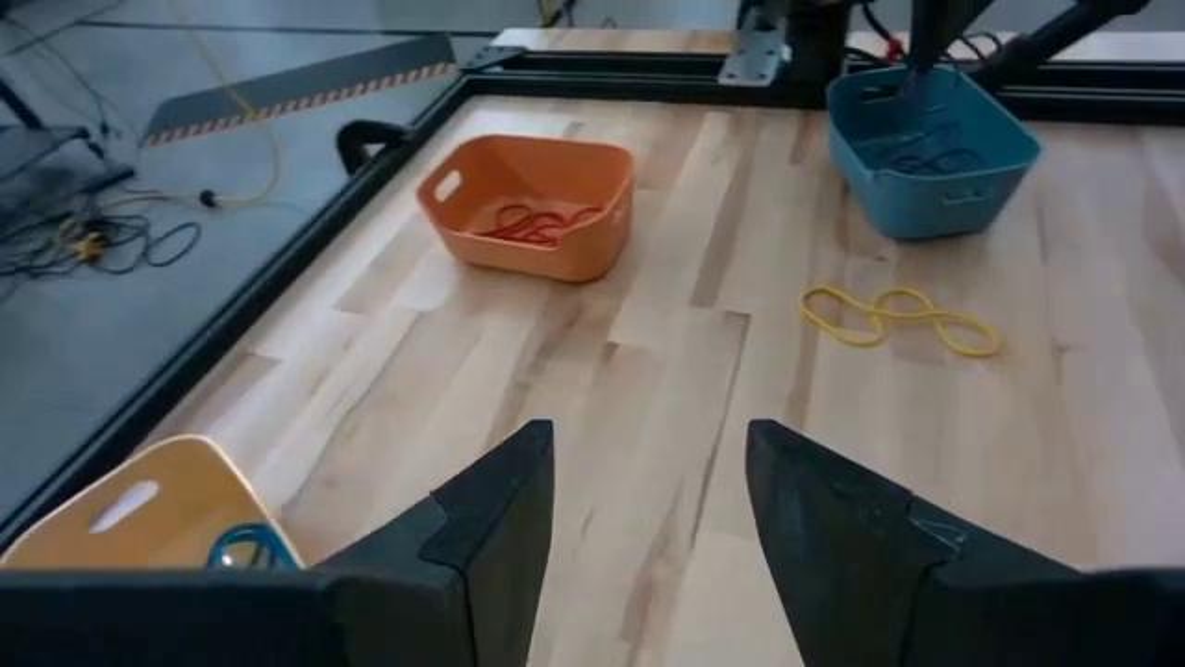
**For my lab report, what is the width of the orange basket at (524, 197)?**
16.2 centimetres.

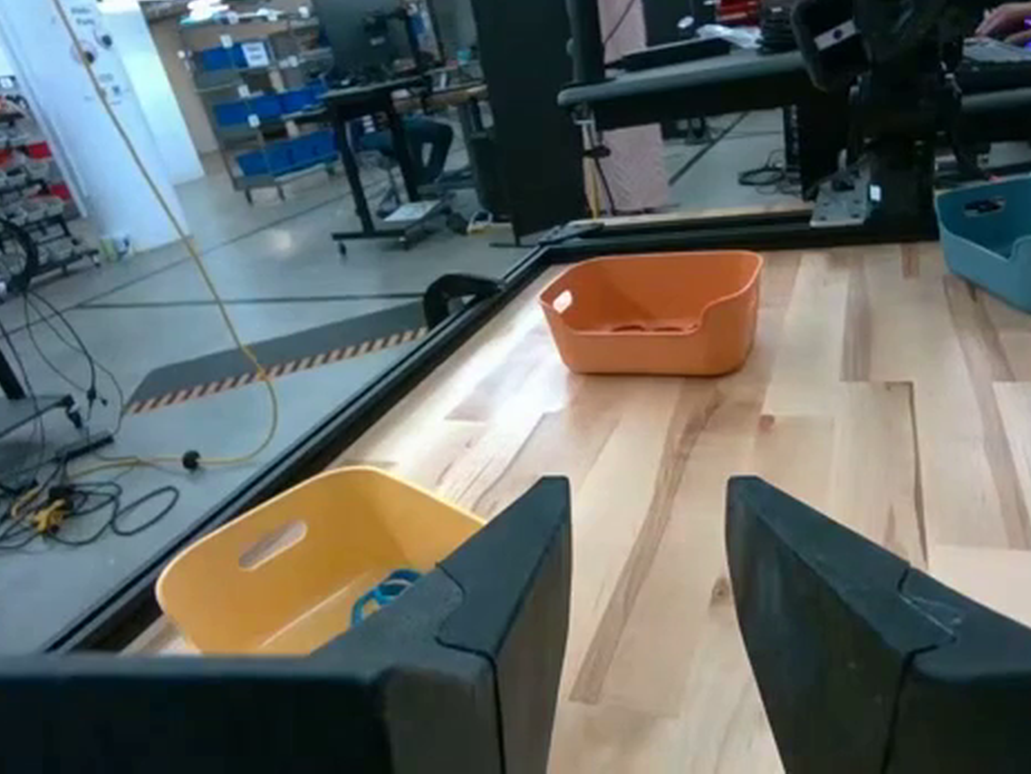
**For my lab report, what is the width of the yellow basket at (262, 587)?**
6.4 centimetres.

